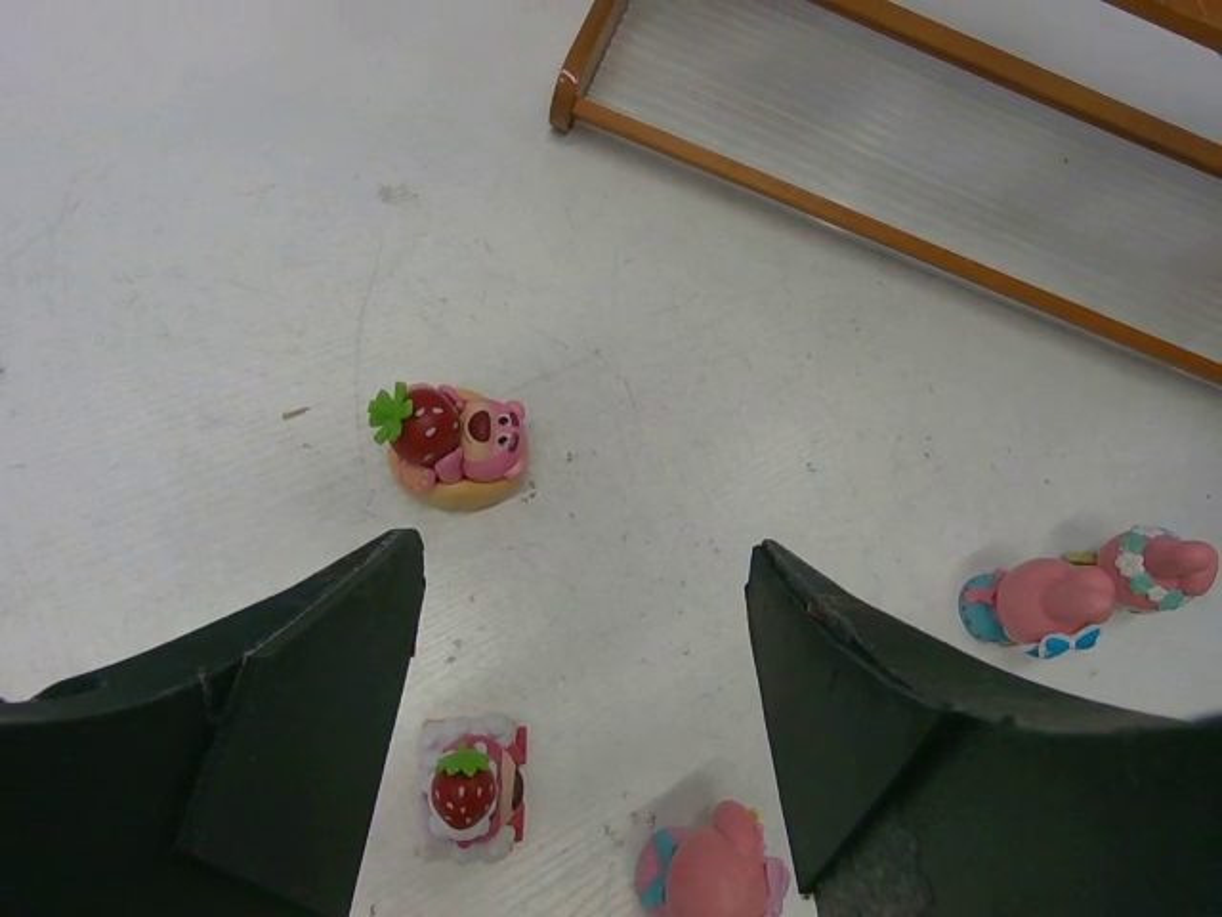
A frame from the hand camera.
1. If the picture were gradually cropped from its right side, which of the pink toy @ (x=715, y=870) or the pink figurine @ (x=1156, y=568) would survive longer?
the pink toy
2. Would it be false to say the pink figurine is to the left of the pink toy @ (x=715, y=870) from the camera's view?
yes
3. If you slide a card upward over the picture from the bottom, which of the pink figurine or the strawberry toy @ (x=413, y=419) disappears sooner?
the pink figurine
